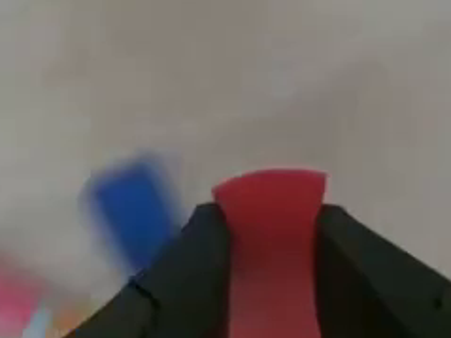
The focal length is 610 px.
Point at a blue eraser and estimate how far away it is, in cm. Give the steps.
Position in the image: (133, 210)
Opposite edges: (105, 230), (170, 196)
Apparent size = √((170 − 105)² + (230 − 196)²) = 73 px
True size ≈ 2.0 cm
Distance from the camera = focal length × true size / apparent size = 610 × 2.0 / 73 = 16.7 cm
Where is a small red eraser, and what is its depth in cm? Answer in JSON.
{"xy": [272, 255], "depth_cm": 9.8}
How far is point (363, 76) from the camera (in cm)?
16.4
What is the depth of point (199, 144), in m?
0.162
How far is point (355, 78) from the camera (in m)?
0.164
